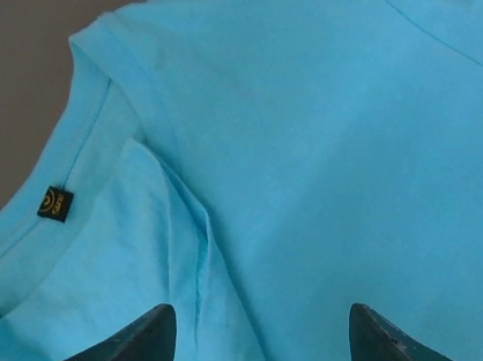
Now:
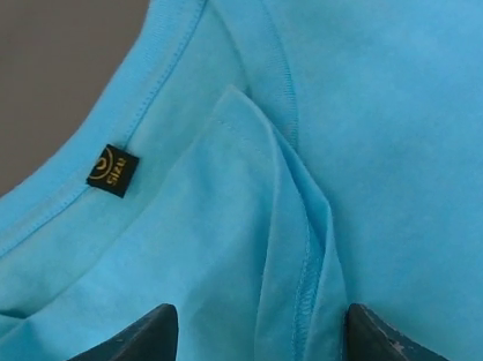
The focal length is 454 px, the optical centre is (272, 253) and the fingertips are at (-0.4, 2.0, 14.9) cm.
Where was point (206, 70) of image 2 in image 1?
[114, 127]
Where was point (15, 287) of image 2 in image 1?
out of view
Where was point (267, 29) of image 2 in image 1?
[153, 95]
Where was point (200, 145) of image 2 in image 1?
[115, 180]
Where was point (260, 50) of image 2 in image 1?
[150, 109]
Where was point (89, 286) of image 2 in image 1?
[47, 289]
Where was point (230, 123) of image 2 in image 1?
[133, 163]
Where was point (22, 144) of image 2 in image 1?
out of view
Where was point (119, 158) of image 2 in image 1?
[59, 195]
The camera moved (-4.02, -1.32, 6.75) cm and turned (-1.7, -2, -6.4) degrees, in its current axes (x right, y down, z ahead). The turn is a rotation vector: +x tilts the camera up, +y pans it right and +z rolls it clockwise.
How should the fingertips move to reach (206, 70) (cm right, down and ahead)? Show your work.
Same point in image 1: (114, 127)
Lens distortion: small
With the camera's turn undone = (114, 127) rotated by (1.7, 2, 6.4) degrees = (146, 98)
Shift in x = 146 − 206 = -60 px
Pixels from centre = 146 − 272 = -126 px
Depth = (focal length × move right − pixels from centre × move ahead) / shift = (454 × (-4.02) − (-126) × 6.75) / (-60) = (-1825.08 − (-850.5)) / (-60) = -974.58 / (-60) = 16.2 cm
Right of the camera = (x − centre x) × depth / focal length = (206 − 272) × 16.2 / 454 = -2.4 cm
Down from the camera = (y − centre y) × depth / focal length = (70 − 253) × 16.2 / 454 = -6.5 cm
From the fingertips = (right, down, depth) − fingertips = (-2.4, -6.5, 16.2) − (-0.4, 2.0, 14.9) = (-2.0, -8.5, 1.3) cm
Would closing now pinch that exact spot? no
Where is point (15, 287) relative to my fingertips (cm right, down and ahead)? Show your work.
Same point in image 1: out of view, so can't triangulate
Depth ≈ 17.2 cm
Right of the camera = (x − centre x) × depth / focal length = (15 − 272) × 17.2 / 454 = -9.7 cm
Down from the camera = (y − centre y) × depth / focal length = (287 − 253) × 17.2 / 454 = 1.3 cm
From the fingertips = (right, down, depth) − fingertips = (-9.7, 1.3, 17.2) − (-0.4, 2.0, 14.9) = (-9.3, -0.7, 2.3) cm
Would closing now pinch that exact spot? no
